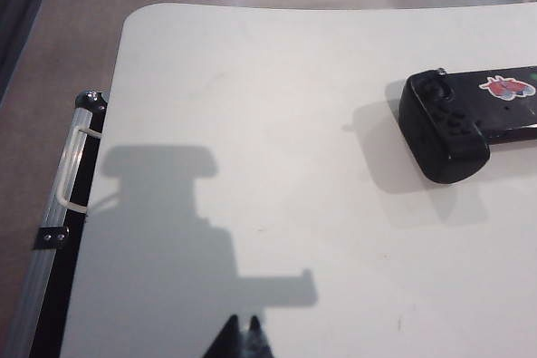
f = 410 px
Prompt: Straight-line distance, gripper fingertips to the reddish sticker? [centimeters]
Response: 37.7 centimetres

